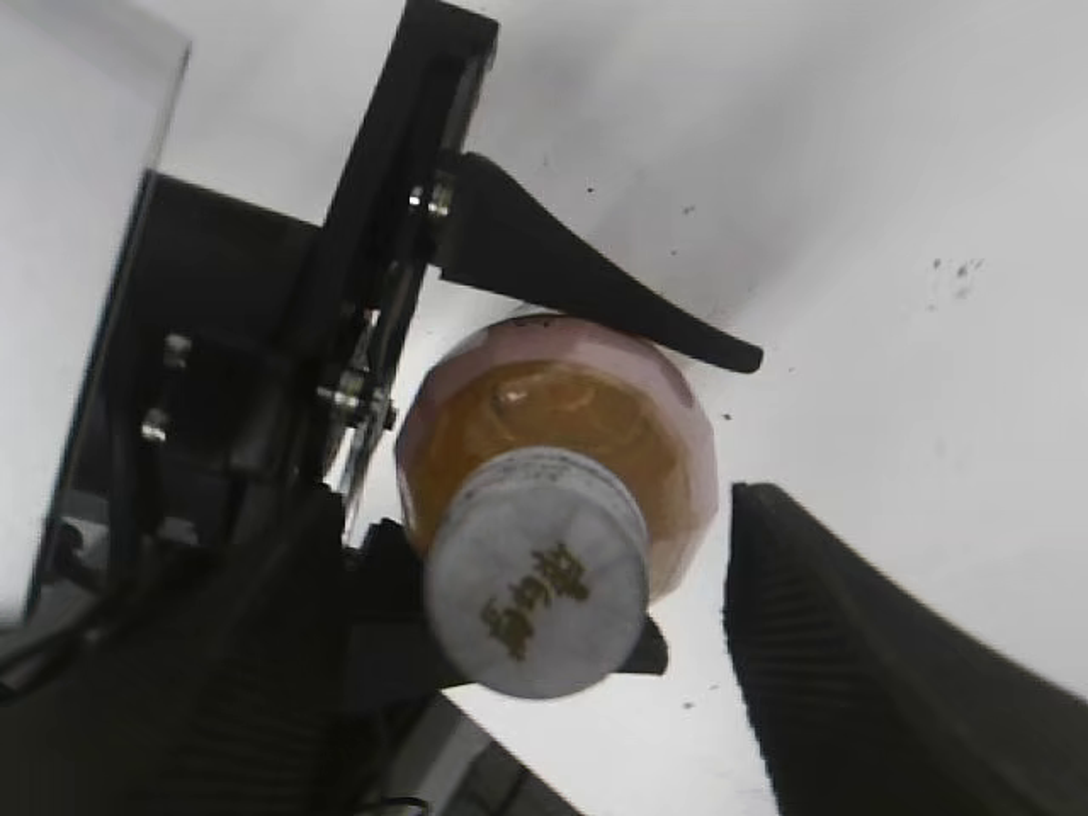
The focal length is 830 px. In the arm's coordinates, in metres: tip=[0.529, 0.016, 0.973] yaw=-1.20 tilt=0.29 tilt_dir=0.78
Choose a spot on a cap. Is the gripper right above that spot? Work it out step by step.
Cap: pixel (534, 594)
Spot straight below the gripper: (540, 550)
Error right in the picture ≈ 0.002 m
Error up in the picture ≈ 0.002 m
Picture right, in the arm's axes = (cos(yaw), sin(yaw)) = (cos(-1.20), sin(-1.20)) = (0.362, -0.932)
Picture up, in the arm's axes = (-sin(yaw), cos(yaw)) = (0.932, 0.362)
Move = error right × picture right + error up × picture up = 0.002 × (0.362, -0.932) + 0.002 × (0.932, 0.362) = (0.003, -0.001) m
Target = tip + move = (0.529, 0.016) + (0.003, -0.001) = (0.532, 0.015) m
Length of the move = √(0.003² + (-0.001)²) = 0.003 m
Lined up (within 0.02 m)? 0.003 < 0.02, so yes
